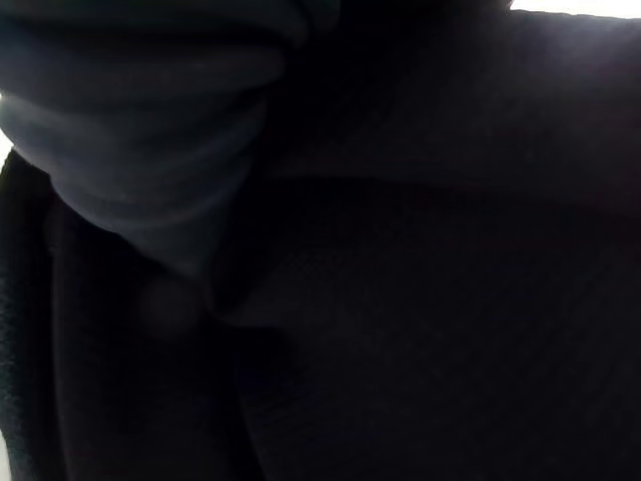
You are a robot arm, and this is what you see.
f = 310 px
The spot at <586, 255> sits 0.045 m from the camera.
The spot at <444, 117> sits 0.063 m from the camera.
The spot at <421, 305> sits 0.055 m from the camera.
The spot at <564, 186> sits 0.048 m from the camera.
